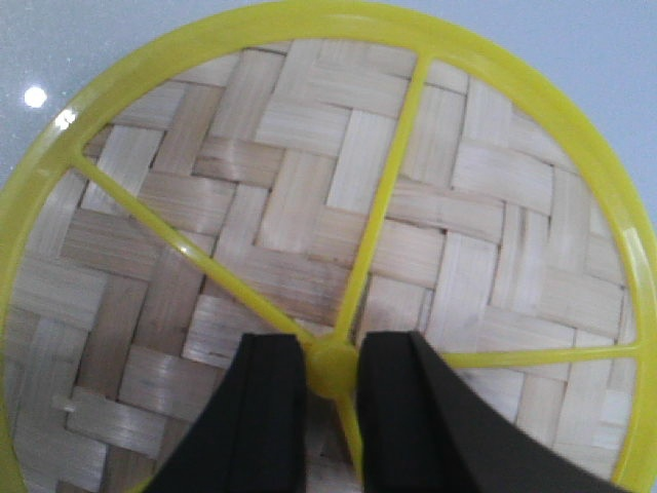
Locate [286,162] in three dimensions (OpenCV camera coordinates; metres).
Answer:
(-0.011, -0.020, 0.143)

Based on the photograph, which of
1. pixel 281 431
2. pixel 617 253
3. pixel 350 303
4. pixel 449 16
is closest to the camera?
pixel 281 431

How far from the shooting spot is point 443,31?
16.0cm

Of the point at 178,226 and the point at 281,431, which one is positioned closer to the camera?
the point at 281,431

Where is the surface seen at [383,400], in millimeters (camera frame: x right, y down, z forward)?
(11, 30, 92)

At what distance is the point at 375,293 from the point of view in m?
0.135

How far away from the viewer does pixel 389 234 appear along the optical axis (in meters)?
0.138

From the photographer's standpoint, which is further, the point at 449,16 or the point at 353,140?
the point at 449,16

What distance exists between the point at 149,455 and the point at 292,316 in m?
0.053

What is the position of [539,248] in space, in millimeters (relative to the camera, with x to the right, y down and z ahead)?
(62, 4, 147)

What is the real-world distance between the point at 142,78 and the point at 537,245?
5.03 inches

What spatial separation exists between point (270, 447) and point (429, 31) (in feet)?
0.434

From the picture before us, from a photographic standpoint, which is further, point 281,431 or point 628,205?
point 628,205

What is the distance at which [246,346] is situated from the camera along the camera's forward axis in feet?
0.342

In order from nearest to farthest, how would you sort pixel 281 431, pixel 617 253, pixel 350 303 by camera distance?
pixel 281 431
pixel 350 303
pixel 617 253

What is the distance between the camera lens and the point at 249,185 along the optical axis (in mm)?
142

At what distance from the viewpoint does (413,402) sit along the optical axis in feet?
0.301

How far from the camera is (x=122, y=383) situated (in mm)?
137

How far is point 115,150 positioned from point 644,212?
0.163 metres

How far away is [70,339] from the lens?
14.1 centimetres

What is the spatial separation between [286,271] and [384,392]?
0.166 ft

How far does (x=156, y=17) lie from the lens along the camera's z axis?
175 mm

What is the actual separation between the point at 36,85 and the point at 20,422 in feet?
0.350
